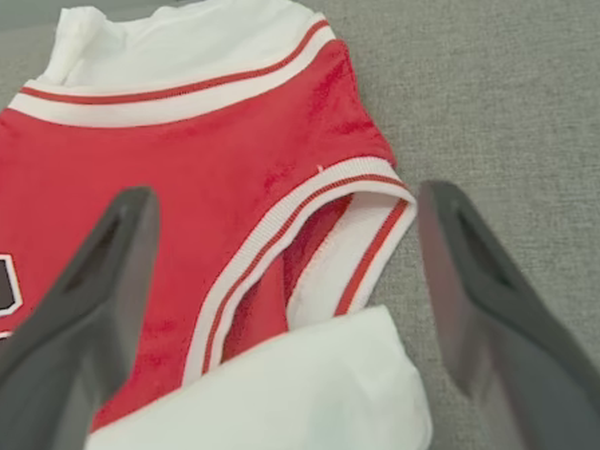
Q1. Range to the spot at column 273, row 52, in cm? Tell me briefly.
A1. Roughly 26.8 centimeters from the viewpoint.

Q2. how about the spot at column 484, row 332, is it farther than 20 centimeters from the camera
True or false?
A2. False

Q3. Which is further into the scene, the spot at column 397, row 379 or the spot at column 512, row 78? Answer in a sentence.
A3. I think the spot at column 512, row 78.

Q4. What's the distance from my viewpoint to the spot at column 342, row 271, in cm? Answer in a sentence.
A4. It's 21.3 centimeters away.

Q5. Along the viewing direction, how far away is the spot at column 579, row 302, in cm? Tell me briefly.
A5. 19.3 centimeters or so.

